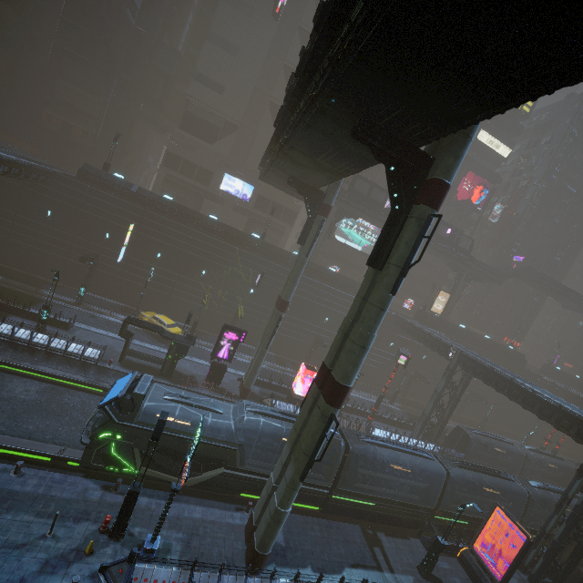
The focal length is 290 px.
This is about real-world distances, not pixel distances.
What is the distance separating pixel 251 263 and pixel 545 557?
3652 cm

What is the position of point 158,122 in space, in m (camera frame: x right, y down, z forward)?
(-22.49, -28.68, 49.47)

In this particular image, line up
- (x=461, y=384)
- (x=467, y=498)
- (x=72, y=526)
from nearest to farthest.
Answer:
(x=72, y=526), (x=467, y=498), (x=461, y=384)

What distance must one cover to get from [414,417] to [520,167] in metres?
56.2

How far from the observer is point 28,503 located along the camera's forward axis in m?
12.6

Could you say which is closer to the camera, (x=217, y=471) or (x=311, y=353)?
(x=217, y=471)

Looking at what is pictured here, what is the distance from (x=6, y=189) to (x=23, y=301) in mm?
13819

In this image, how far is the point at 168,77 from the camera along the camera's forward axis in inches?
1854

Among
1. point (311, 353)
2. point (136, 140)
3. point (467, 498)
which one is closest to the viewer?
point (467, 498)

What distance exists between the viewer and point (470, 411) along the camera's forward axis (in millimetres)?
51844

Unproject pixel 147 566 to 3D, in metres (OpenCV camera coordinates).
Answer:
(-5.77, 10.98, 11.65)

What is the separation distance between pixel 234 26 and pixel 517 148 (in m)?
60.9

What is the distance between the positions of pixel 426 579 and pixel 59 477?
2106 centimetres

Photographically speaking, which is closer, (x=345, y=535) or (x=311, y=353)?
(x=345, y=535)

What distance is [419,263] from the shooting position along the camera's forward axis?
186ft

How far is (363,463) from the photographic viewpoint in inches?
789

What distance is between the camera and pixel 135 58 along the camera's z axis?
43.5 meters

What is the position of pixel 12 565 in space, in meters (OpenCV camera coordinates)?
(-10.19, 9.99, 10.64)

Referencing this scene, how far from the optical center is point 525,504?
2238 cm

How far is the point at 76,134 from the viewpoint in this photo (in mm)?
43281

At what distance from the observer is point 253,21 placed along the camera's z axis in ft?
148

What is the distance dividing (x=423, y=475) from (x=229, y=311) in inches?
1091

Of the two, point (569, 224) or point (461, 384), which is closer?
point (461, 384)
